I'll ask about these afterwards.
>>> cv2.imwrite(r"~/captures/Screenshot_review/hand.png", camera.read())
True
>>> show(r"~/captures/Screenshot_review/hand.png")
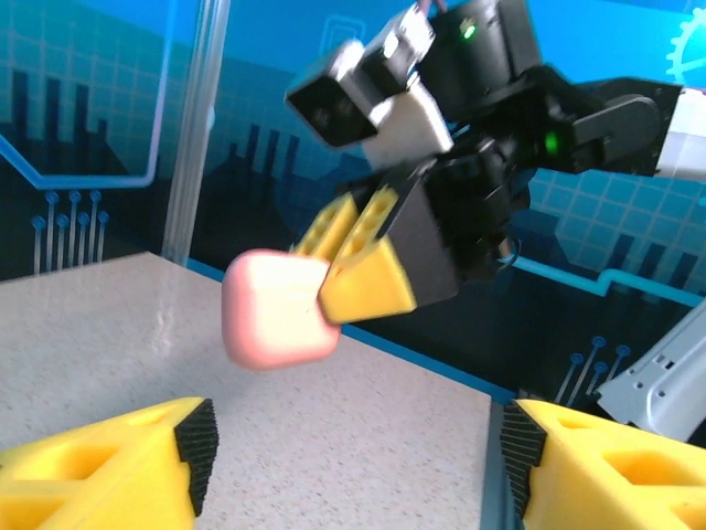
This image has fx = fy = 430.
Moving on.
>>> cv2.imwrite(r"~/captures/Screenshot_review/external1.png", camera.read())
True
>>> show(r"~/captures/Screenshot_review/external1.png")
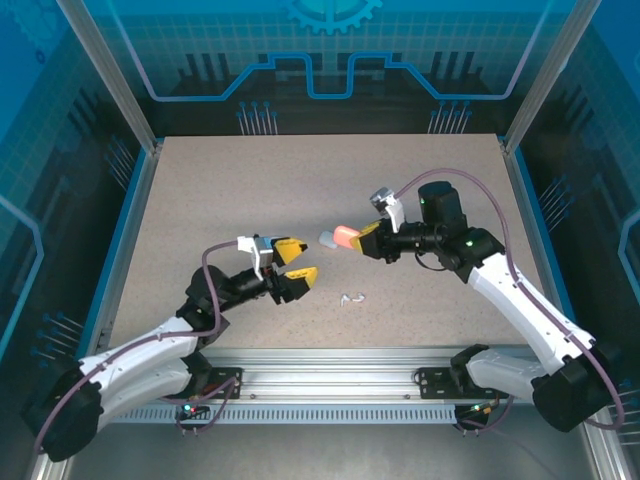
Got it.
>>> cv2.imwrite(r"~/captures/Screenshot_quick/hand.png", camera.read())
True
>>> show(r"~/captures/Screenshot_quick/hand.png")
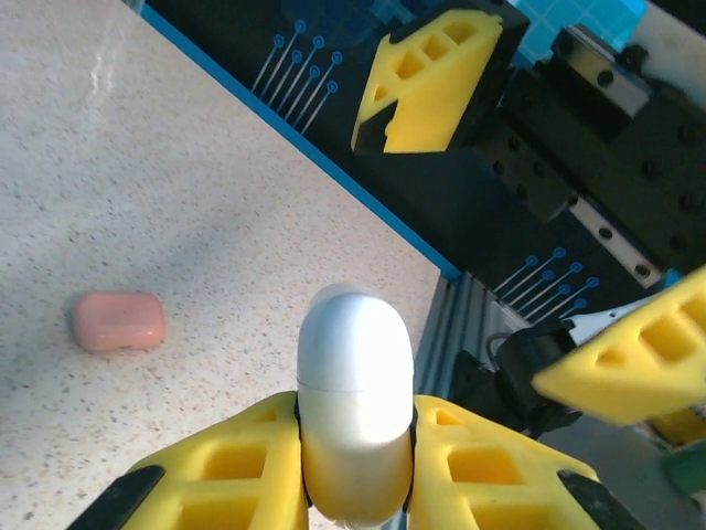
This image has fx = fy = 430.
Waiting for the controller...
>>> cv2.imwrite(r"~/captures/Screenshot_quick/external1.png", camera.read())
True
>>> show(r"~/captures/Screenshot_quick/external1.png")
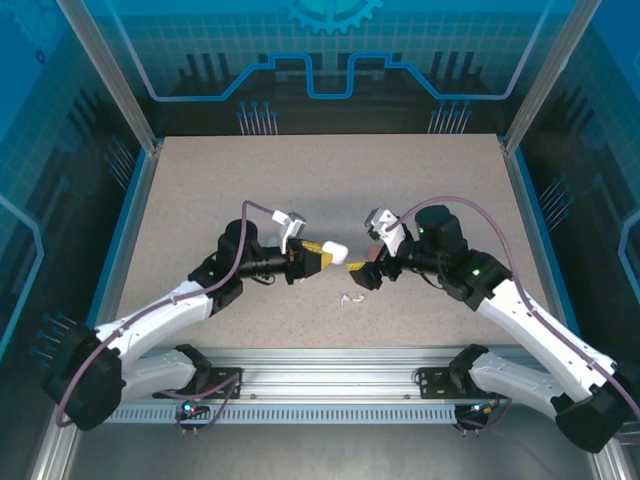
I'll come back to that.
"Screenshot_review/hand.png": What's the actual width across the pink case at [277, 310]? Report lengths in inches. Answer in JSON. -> {"value_in": 1.5}
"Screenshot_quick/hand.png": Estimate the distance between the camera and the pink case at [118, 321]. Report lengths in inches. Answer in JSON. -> {"value_in": 11.7}
